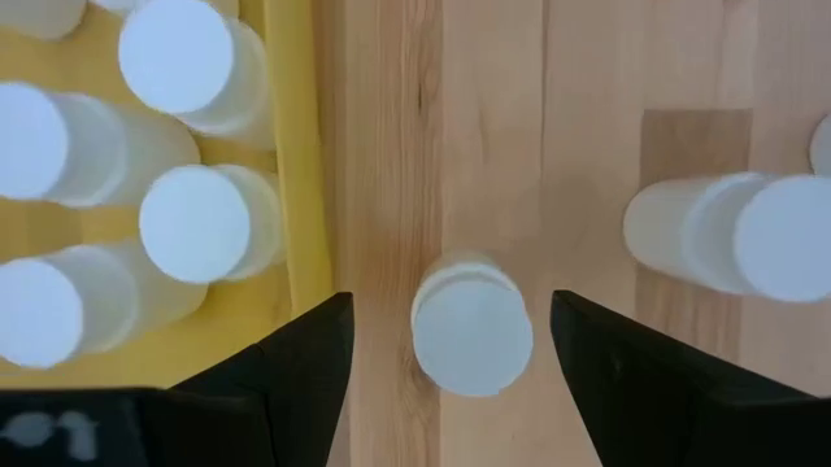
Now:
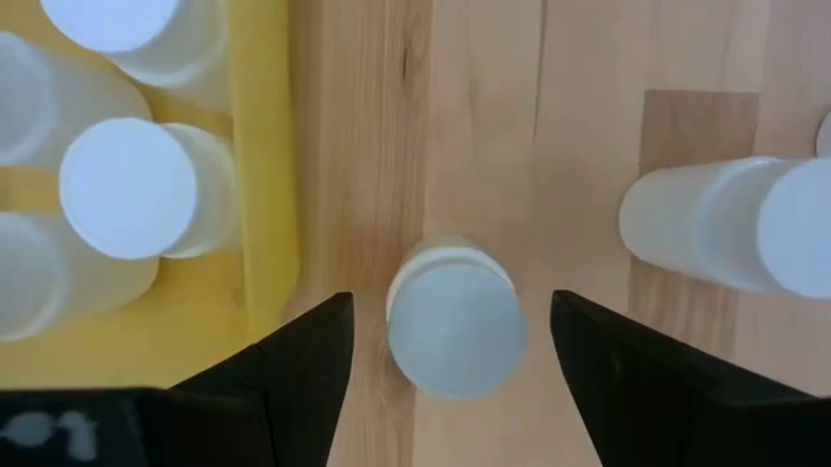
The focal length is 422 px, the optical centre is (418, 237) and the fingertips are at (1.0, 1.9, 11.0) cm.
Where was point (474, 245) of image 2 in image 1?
[489, 260]
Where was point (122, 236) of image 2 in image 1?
[189, 262]
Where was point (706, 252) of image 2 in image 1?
[697, 261]
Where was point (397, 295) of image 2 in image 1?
[420, 306]
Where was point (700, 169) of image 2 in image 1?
[691, 185]
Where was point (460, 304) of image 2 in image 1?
[475, 314]
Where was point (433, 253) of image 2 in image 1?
[451, 269]
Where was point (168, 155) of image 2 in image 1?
[227, 198]
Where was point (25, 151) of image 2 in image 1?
[103, 194]
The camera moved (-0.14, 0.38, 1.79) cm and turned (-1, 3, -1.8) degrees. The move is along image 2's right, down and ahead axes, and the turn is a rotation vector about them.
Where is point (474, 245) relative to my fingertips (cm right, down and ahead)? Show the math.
Match in image 1: (489, 260)
Lens distortion: small
Corrected for the turn = (489, 260) rotated by (1, -3, 1.8) degrees = (466, 254)
Shift in y = 254 − 245 = 9 px, too small to triangulate
Estimated depth ≈ 16.8 cm
Right of the camera = (x − centre x) × depth / focal length = (474 − 418) × 16.8 / 422 = 2.2 cm
Down from the camera = (y − centre y) × depth / focal length = (245 − 237) × 16.8 / 422 = 0.3 cm
Offset = (right, down, depth) − fingertips = (2.2, 0.3, 16.8) − (1.0, 1.9, 11.0) = (1.2, -1.6, 5.8) cm
Is that point where the fingertips would close? no
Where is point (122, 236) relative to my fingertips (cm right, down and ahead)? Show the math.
Match in image 1: (189, 262)
Lens distortion: small
Corrected for the turn = (189, 262) rotated by (1, -3, 1.8) degrees = (159, 247)
Shift in x = 159 − 122 = 37 px
Pixels from centre = 159 − 418 = -259 px
Depth = (focal length × move right − pixels from centre × move ahead) / shift = (422 × (-0.14) − (-259) × 1.79) / 37 = (-59.08 − (-463.61)) / 37 = 404.53 / 37 = 10.9 cm
Right of the camera ≈ -7.8 cm
Down from the camera ≈ 0.0 cm
Offset = (right, down, depth) − fingertips = (-7.8, 0.0, 10.9) − (1.0, 1.9, 11.0) = (-8.8, -1.9, -0.1) cm
Is that point where the fingertips would close? no
